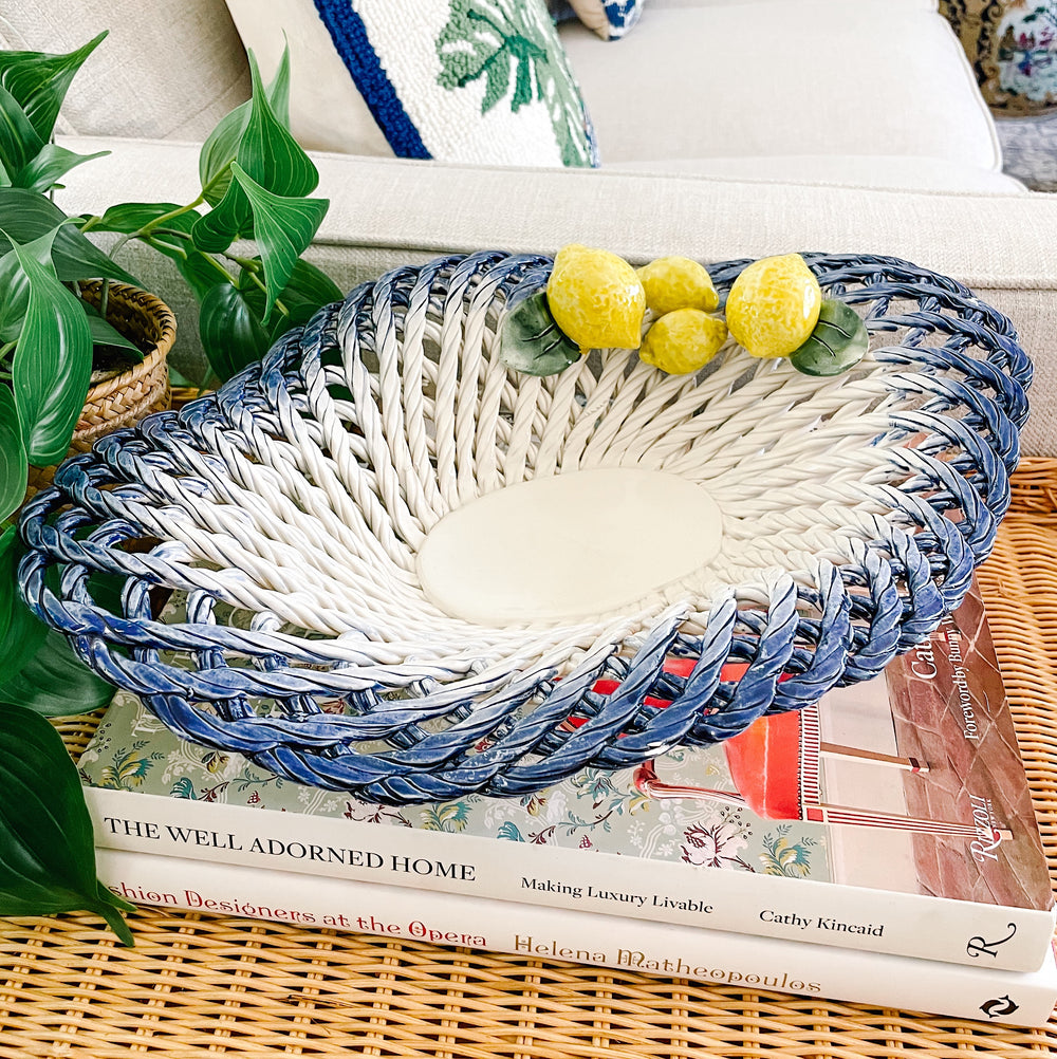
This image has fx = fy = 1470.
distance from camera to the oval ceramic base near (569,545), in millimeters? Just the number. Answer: 606
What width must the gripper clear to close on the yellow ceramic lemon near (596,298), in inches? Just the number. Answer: 1.6
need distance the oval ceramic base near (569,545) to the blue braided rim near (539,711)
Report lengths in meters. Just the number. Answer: 0.135
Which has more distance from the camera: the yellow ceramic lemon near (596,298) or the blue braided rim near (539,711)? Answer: yellow ceramic lemon
